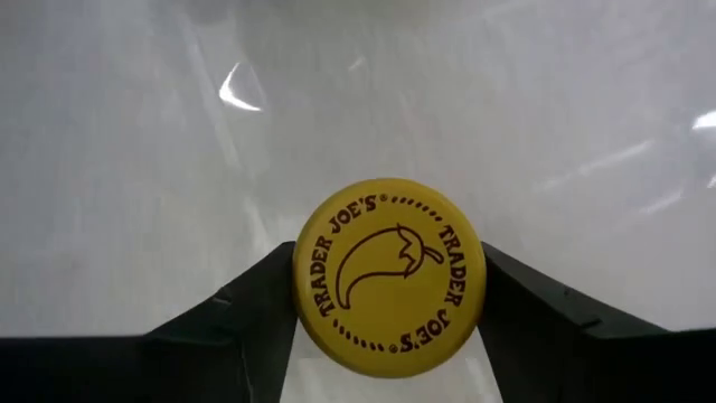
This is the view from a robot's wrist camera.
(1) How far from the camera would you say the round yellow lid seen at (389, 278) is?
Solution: 8.7 cm
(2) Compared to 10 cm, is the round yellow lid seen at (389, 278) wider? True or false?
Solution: false
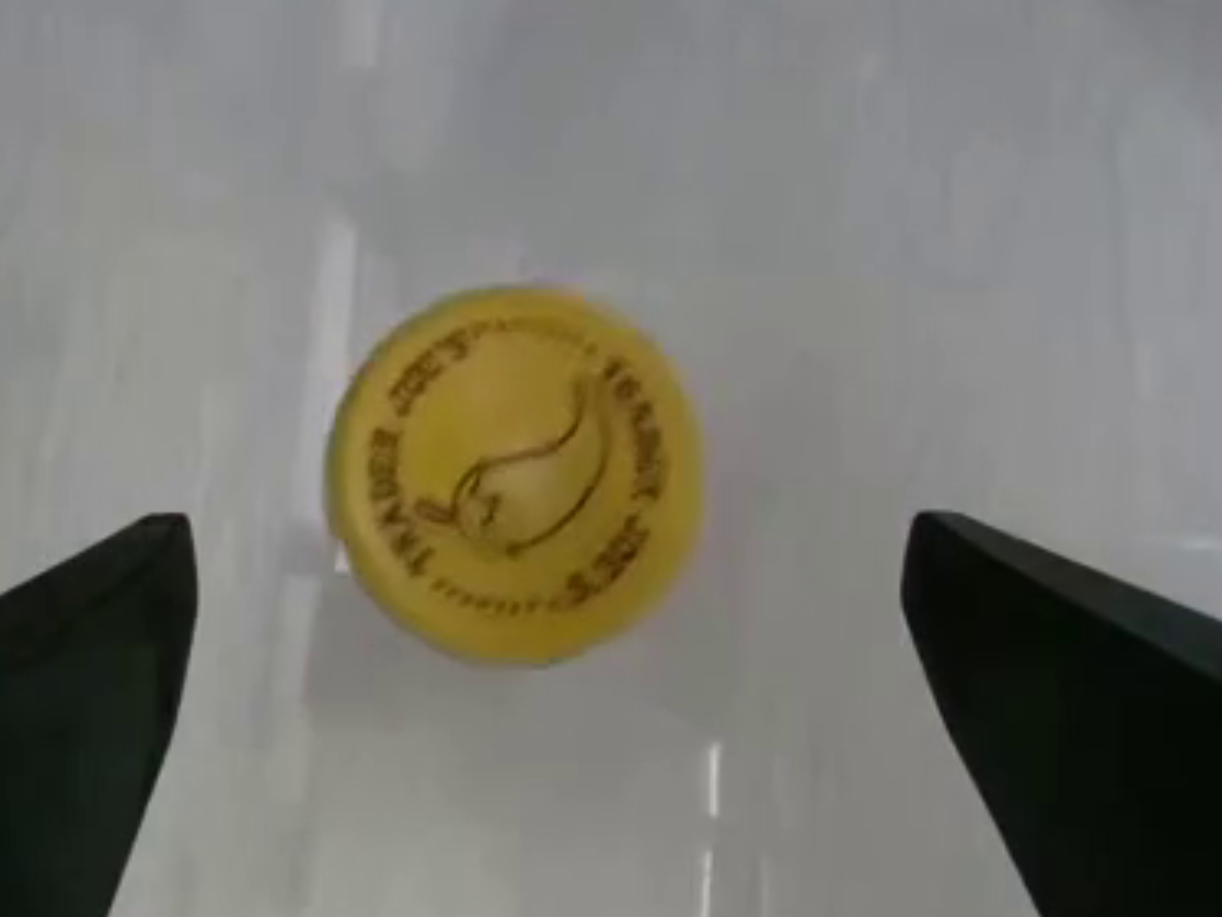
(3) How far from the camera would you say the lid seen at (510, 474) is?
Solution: 13.1 cm
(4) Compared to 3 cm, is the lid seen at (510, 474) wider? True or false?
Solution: true
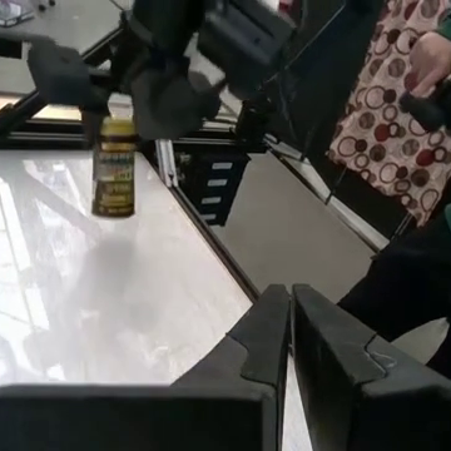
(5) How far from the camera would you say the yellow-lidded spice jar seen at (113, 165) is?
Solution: 44.1 cm
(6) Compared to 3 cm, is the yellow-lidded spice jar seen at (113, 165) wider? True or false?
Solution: true
